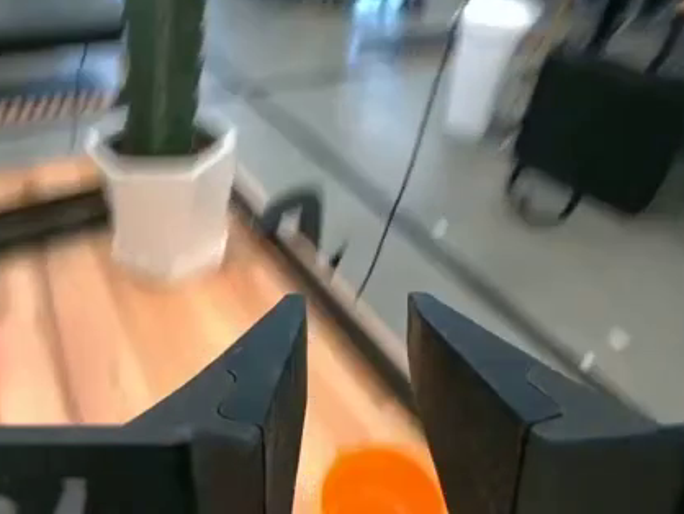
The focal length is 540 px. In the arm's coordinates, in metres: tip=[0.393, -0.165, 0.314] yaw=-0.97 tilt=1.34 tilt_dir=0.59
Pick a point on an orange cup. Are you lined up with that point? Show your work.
Orange cup: at (385, 483)
Spot straight below the gripper: below the image
Gap right in the image ≈ 0.060 m
Gap up in the image ≈ 0.130 m
Image right, in the arm's axes = (cos(yaw), sin(yaw)) = (cos(-0.97), sin(-0.97)) = (0.565, -0.825)
Image up, in the arm's axes = (-sin(yaw), cos(yaw)) = (0.825, 0.565)
Move = gap right * image right + gap up * image up = 0.060 * (0.565, -0.825) + 0.130 * (0.825, 0.565) = (0.141, 0.024) m
Goal = tip + move = (0.393, -0.165) + (0.141, 0.024) = (0.534, -0.141) m
Length of the move = sqrt(0.141^2 + 0.024^2) = 0.143 m
Lined up (within 0.02 m)? 0.143 >= 0.02, so no
